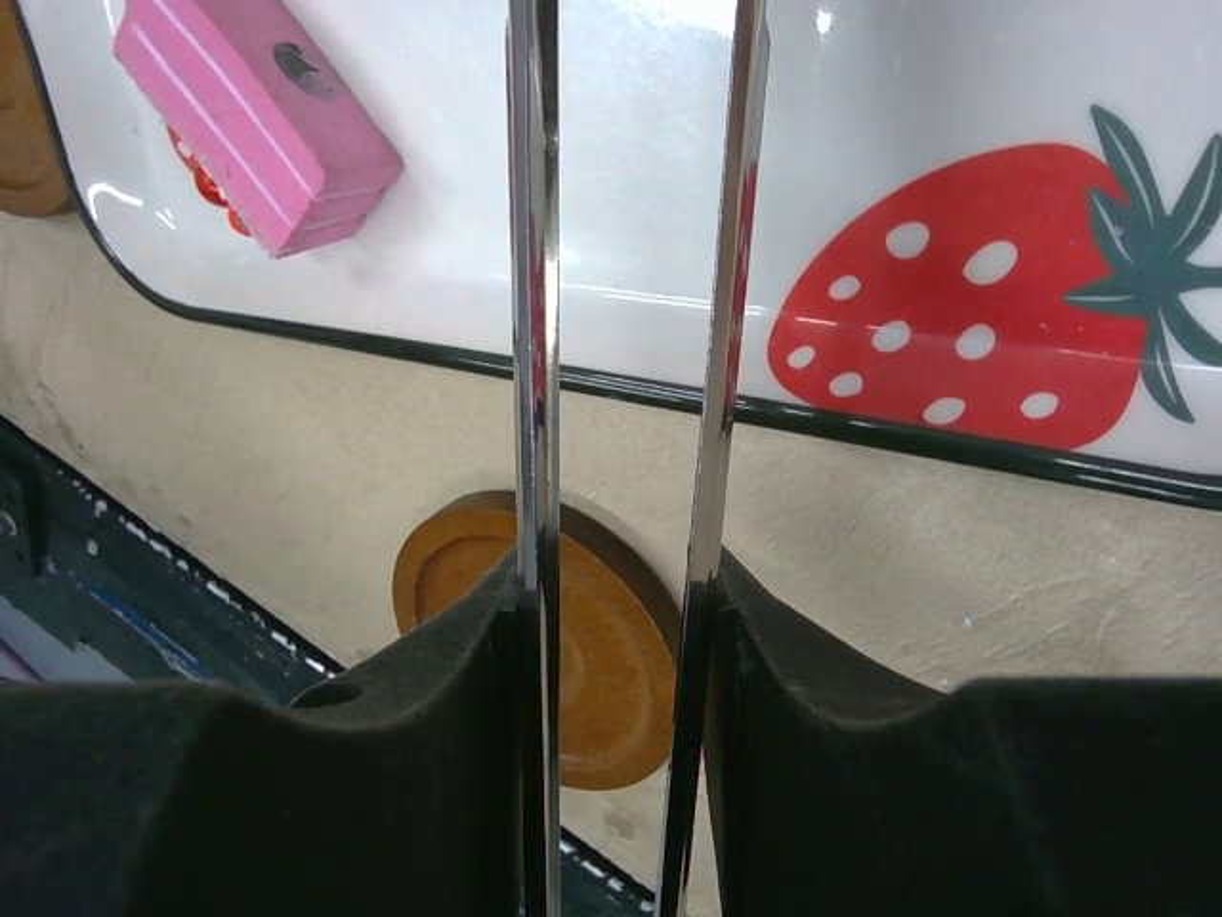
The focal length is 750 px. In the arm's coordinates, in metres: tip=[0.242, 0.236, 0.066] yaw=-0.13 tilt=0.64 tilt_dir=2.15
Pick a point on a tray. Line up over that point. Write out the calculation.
Tray: pixel (940, 195)
Where the gripper would land: (711, 451)
Error right in the image ~ 0.046 m
Error up in the image ~ 0.064 m
Image right, in the arm's axes = (cos(yaw), sin(yaw)) = (cos(-0.13), sin(-0.13)) = (0.992, -0.130)
Image up, in the arm's axes = (-sin(yaw), cos(yaw)) = (0.130, 0.992)
Move = error right * image right + error up * image up = 0.046 * (0.992, -0.130) + 0.064 * (0.130, 0.992) = (0.054, 0.058) m
Goal = tip + move = (0.242, 0.236) + (0.054, 0.058) = (0.296, 0.294) m
Length of the move = sqrt(0.054**2 + 0.058**2) = 0.079 m
Lined up before the move (within 0.02 m)? 0.079 >= 0.02, so no
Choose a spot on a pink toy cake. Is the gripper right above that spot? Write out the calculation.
Pink toy cake: pixel (231, 71)
Where the gripper would land: (711, 451)
Error right in the image ~ -0.109 m
Error up in the image ~ 0.090 m
Image right, in the arm's axes = (cos(yaw), sin(yaw)) = (cos(-0.13), sin(-0.13)) = (0.992, -0.130)
Image up, in the arm's axes = (-sin(yaw), cos(yaw)) = (0.130, 0.992)
Move = error right * image right + error up * image up = -0.109 * (0.992, -0.130) + 0.090 * (0.130, 0.992) = (-0.096, 0.103) m
Goal = tip + move = (0.242, 0.236) + (-0.096, 0.103) = (0.146, 0.339) m
Length of the move = sqrt((-0.096)**2 + 0.103**2) = 0.141 m
Lined up (within 0.02 m)? 0.141 >= 0.02, so no
